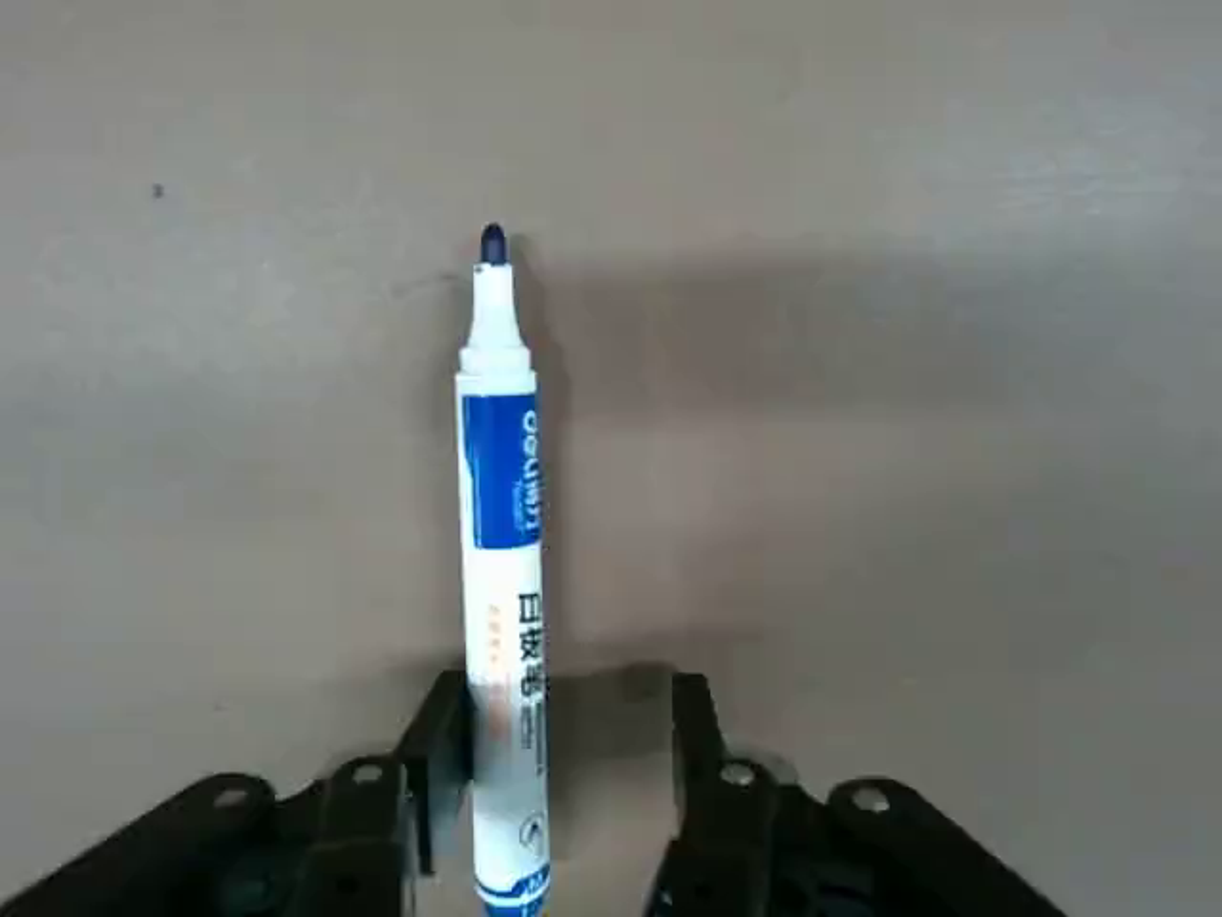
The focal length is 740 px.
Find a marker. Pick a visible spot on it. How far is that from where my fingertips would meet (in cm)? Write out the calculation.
Where the fingertips would meet: pixel (575, 709), depth ≈ 15.6 cm
Marker: pixel (493, 383), depth ≈ 12.8 cm
Ahead = object depth - fingertip depth = 12.8 - 15.6 = -2.8 cm
Right of the fingertips ≈ -1.3 cm
Down from the fingertips ≈ -6.6 cm
Distance = sqrt(ahead^2 + right^2 + down^2) = sqrt((-2.8)^2 + (-1.3)^2 + (-6.6)^2) = 7.3 cm
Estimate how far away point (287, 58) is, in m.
0.137
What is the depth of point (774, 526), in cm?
15.6
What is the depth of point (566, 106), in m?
0.140
